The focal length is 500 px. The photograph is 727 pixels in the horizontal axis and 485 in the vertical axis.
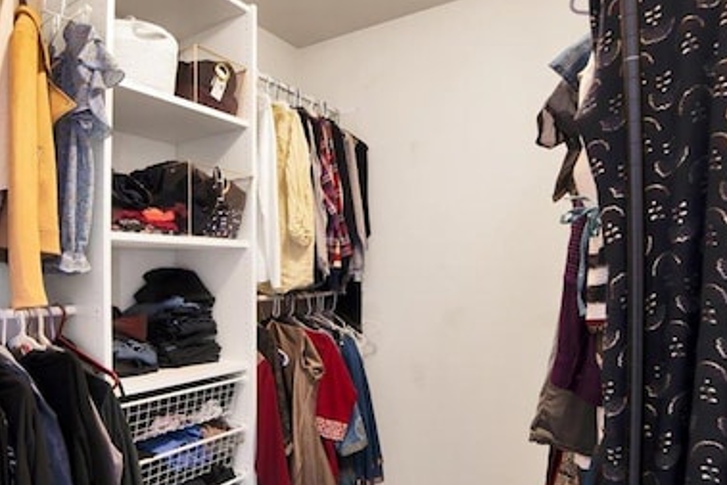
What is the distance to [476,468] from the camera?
2254 mm

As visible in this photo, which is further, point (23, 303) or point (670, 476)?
point (23, 303)

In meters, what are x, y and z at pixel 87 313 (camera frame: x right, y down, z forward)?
(-0.79, 0.20, 1.29)

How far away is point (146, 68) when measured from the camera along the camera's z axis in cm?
144

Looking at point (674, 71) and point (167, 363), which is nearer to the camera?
point (674, 71)

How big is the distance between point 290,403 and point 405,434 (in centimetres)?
76

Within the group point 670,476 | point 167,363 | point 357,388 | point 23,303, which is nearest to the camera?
point 670,476

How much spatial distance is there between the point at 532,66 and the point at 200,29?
1.36 m

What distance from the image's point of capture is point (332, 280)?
2.40 meters

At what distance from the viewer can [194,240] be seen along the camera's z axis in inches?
60.7

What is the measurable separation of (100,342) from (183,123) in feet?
2.80

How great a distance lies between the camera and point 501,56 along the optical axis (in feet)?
7.61

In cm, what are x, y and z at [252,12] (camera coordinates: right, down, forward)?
(-42, -83, 181)

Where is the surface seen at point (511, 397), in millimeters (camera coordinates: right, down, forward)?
(594, 663, 2208)

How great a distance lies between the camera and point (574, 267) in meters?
1.04

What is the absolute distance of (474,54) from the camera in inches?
93.4

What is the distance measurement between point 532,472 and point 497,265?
864mm

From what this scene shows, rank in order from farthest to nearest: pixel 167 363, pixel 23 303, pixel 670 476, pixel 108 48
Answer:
pixel 167 363 → pixel 108 48 → pixel 23 303 → pixel 670 476

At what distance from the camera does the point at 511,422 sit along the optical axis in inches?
86.7

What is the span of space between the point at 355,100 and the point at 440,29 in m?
0.49

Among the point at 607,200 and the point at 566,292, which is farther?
the point at 566,292

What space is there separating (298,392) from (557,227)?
1.23 meters

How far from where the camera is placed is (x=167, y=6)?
68.1 inches
